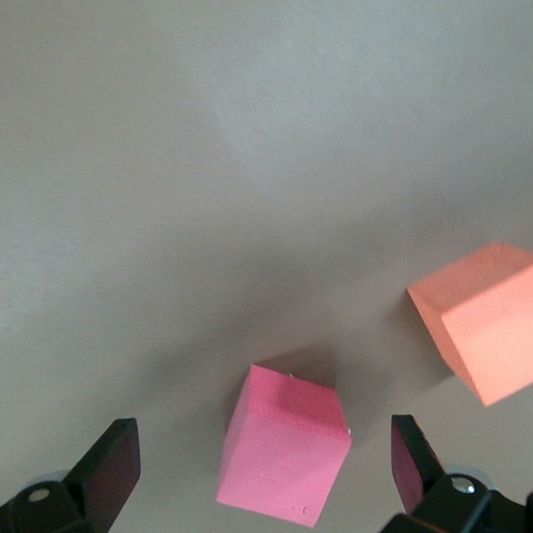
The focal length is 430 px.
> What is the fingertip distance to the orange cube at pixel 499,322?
roughly 0.135 meters
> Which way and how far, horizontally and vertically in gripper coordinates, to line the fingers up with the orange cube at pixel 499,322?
right by 0.118 meters; up by 0.024 meters
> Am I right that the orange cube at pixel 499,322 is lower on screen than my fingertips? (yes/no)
no
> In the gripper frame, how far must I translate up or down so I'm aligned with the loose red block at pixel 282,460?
down by 0.055 meters
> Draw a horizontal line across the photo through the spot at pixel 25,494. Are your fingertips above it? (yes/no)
yes
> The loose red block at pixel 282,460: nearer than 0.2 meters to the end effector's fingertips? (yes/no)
yes
